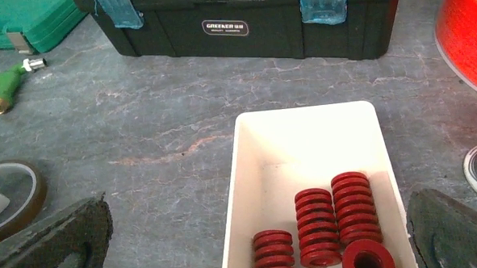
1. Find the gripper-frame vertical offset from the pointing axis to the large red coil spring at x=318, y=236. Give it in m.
Jog 0.109 metres down.
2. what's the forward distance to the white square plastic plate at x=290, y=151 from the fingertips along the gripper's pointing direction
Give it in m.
Estimated 0.163 metres.
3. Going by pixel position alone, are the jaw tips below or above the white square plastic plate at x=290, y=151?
In the image, the jaw tips are below the white square plastic plate at x=290, y=151.
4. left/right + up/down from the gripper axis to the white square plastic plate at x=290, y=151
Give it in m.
Shift 0.035 metres right and 0.095 metres down.
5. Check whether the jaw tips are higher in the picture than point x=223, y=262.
Yes.
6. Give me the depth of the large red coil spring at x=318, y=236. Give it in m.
About 0.217 metres.
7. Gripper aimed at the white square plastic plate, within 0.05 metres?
No.
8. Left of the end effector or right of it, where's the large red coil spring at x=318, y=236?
Right, as far as I can tell.
